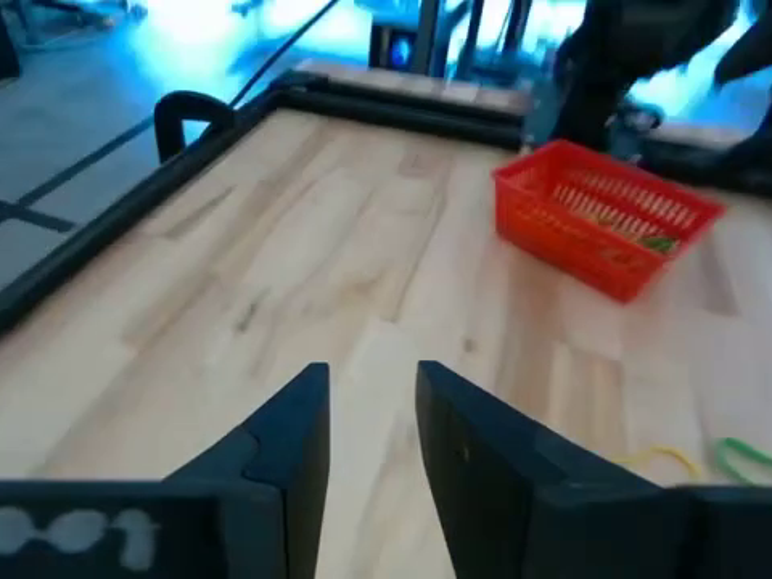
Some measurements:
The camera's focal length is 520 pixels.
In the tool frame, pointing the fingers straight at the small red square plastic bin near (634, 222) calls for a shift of 25.5 cm right and 4.0 cm down.
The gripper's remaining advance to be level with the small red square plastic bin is 35.5 cm.
